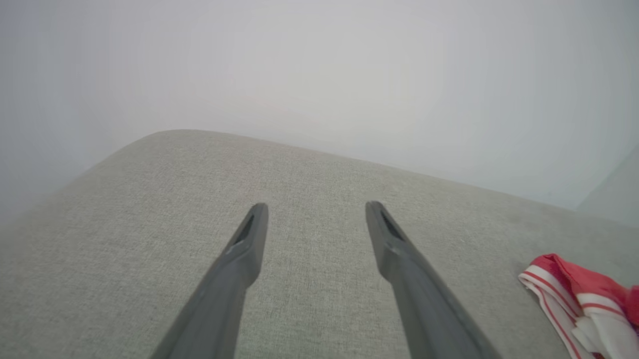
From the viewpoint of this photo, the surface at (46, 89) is 53.3 centimeters away.
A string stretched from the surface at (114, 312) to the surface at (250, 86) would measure 45.3 centimeters.
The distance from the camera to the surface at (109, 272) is 18.3 centimeters.
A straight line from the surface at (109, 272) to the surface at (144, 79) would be 48.0 centimeters long.
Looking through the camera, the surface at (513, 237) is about 27.7 centimeters away.
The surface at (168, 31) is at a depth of 46.1 centimeters.
